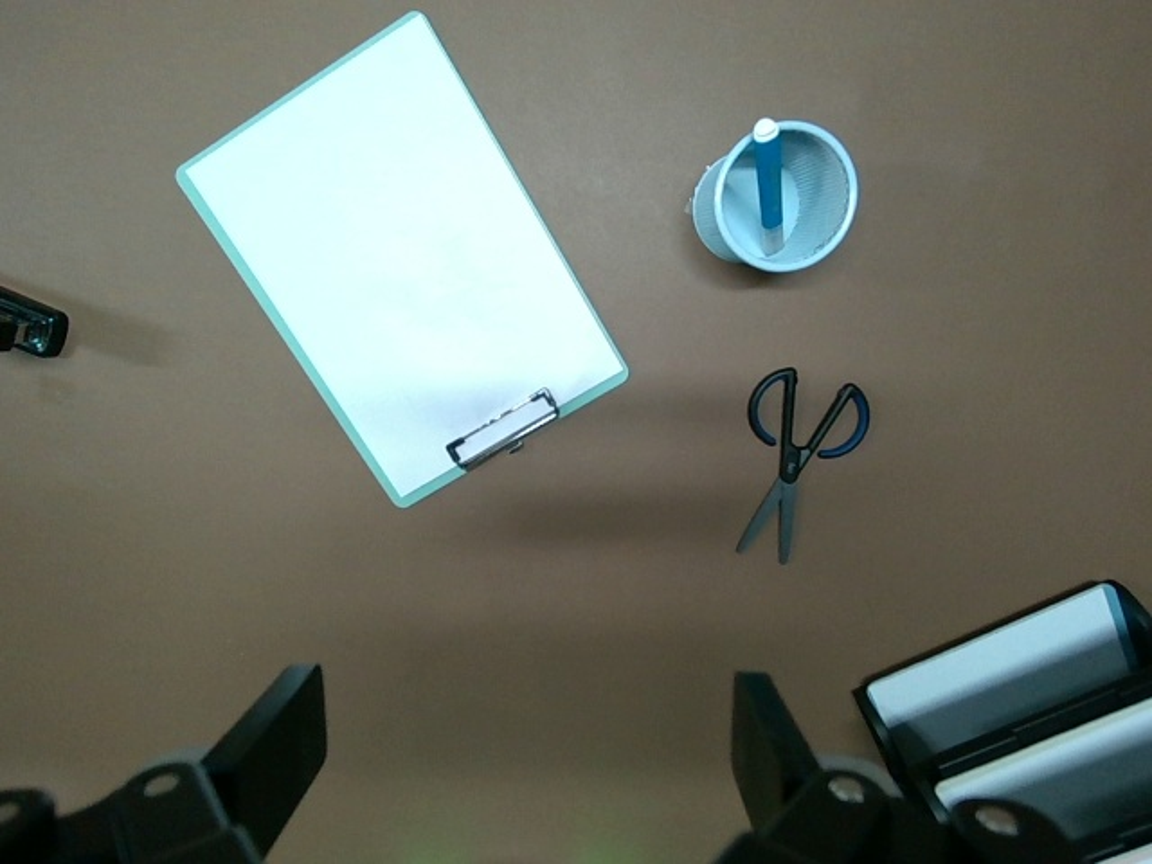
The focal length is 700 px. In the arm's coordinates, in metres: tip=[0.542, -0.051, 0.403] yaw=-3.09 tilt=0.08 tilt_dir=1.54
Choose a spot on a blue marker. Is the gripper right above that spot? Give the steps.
Blue marker: pixel (765, 134)
Going straight down, the gripper lands at: (564, 413)
Offset right in the picture ≈ 0.123 m
Offset up in the picture ≈ 0.184 m
Picture right, in the arm's axes = (cos(yaw), sin(yaw)) = (cos(-3.09), sin(-3.09)) = (-0.999, -0.052)
Picture up, in the arm's axes = (-sin(yaw), cos(yaw)) = (0.052, -0.999)
Move = offset right * picture right + offset up * picture up = 0.123 * (-0.999, -0.052) + 0.184 * (0.052, -0.999) = (-0.113, -0.190) m
Target = tip + move = (0.542, -0.051) + (-0.113, -0.190) = (0.429, -0.241) m
Distance to move = sqrt((-0.113)^2 + (-0.190)^2) = 0.221 m
Lined up (within 0.02 m)? 0.221 >= 0.02, so no
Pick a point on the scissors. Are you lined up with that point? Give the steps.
Scissors: pixel (794, 458)
Going straight down, the gripper lands at: (564, 413)
Offset right in the picture ≈ 0.186 m
Offset up in the picture ≈ -0.039 m
Picture right, in the arm's axes = (cos(yaw), sin(yaw)) = (cos(-3.09), sin(-3.09)) = (-0.999, -0.052)
Picture up, in the arm's axes = (-sin(yaw), cos(yaw)) = (0.052, -0.999)
Move = offset right * picture right + offset up * picture up = 0.186 * (-0.999, -0.052) + (-0.039) * (0.052, -0.999) = (-0.188, 0.029) m
Target = tip + move = (0.542, -0.051) + (-0.188, 0.029) = (0.354, -0.022) m
Distance to move = sqrt((-0.188)^2 + 0.029^2) = 0.190 m
Lined up (within 0.02 m)? 0.190 >= 0.02, so no
